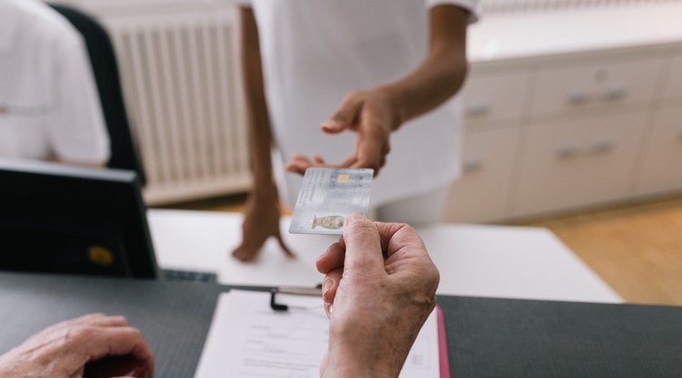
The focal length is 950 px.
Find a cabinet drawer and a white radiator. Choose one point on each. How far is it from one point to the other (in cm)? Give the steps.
Cabinet drawer: at (595, 86), depth: about 327.3 cm
White radiator: at (185, 101), depth: about 338.1 cm
Offset across the image: about 143.2 cm
Depth offset = 338.1 - 327.3 = 10.8 cm
Straight-line distance = sqrt(offset across the image^2 + depth offset^2) = sqrt(143.2^2 + 10.8^2) = 143.6 cm
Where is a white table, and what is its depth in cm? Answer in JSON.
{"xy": [446, 246], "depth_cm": 192.7}
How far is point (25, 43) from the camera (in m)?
2.162
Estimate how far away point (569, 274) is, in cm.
192.8
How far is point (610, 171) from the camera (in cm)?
353.6
